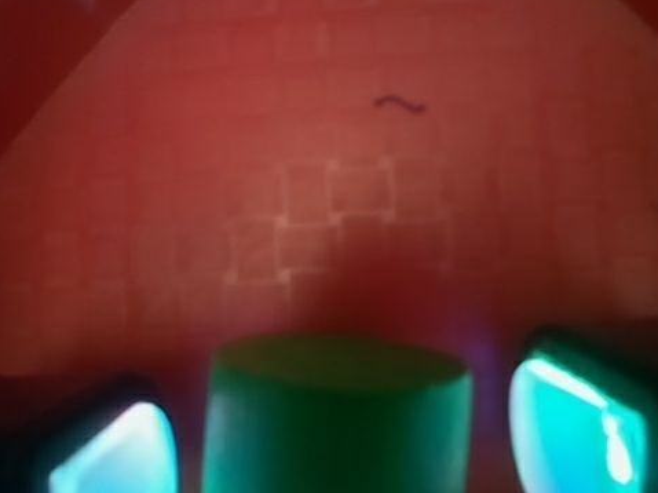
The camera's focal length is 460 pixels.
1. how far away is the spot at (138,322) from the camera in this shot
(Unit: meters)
Somewhere near 0.077 meters.
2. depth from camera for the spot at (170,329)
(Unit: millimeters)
The depth is 76 millimeters.
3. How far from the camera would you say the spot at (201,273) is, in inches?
The camera is 3.0 inches from the spot at (201,273).
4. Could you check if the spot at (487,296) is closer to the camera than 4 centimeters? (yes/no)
No.
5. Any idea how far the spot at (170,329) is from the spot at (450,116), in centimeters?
approx 5.9 centimeters
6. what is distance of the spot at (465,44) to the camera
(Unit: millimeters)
Close to 74 millimeters.
